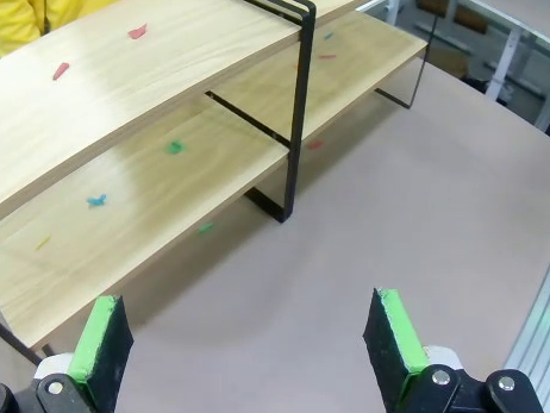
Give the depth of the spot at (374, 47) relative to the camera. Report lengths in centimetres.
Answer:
The depth is 89.5 cm.
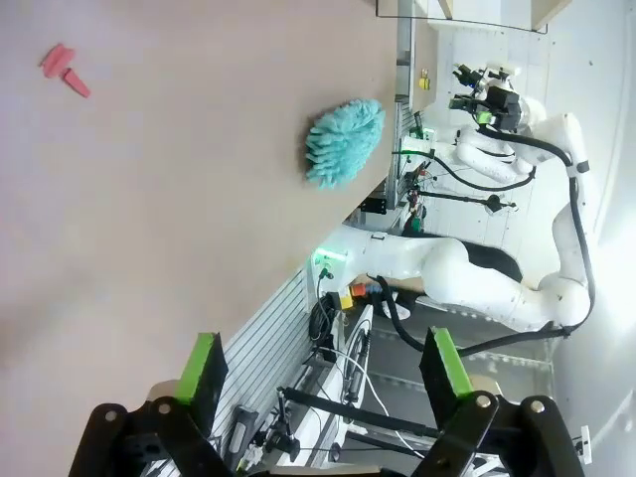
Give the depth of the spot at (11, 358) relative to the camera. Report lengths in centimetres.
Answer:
The depth is 16.1 cm.
